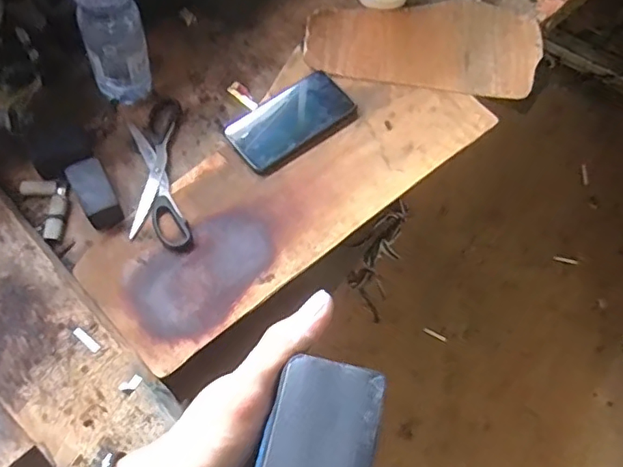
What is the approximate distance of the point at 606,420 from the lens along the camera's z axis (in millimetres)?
1368

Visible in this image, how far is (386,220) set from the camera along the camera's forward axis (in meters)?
1.54

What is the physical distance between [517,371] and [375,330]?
1.251 ft

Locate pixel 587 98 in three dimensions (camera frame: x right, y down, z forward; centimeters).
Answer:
(85.4, -41.1, 177.5)

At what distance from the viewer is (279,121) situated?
70.1 cm

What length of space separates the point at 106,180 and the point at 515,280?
118.2 cm

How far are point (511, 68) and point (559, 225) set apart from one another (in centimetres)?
93.4

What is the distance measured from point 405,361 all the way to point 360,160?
2.782 feet

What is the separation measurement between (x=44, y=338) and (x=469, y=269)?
3.839 ft

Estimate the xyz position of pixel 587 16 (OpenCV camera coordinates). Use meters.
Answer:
(0.932, -0.725, 1.965)

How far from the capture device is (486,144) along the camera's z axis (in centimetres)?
170.9

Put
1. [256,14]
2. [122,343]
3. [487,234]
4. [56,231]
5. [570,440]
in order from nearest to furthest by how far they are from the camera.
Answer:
[122,343]
[56,231]
[256,14]
[570,440]
[487,234]

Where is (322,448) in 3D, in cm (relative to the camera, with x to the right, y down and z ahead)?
(0.5, 9.6, 23.5)

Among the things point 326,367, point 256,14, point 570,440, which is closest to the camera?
point 326,367

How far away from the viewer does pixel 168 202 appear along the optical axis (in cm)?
64.3

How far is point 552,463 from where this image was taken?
130.8cm

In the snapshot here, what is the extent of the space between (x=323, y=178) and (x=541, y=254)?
1.06 metres

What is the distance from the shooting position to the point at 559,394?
1.38 meters

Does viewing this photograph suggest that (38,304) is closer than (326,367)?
No

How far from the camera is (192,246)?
622mm

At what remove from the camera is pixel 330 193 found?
0.67m

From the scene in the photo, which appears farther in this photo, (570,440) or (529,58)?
(570,440)
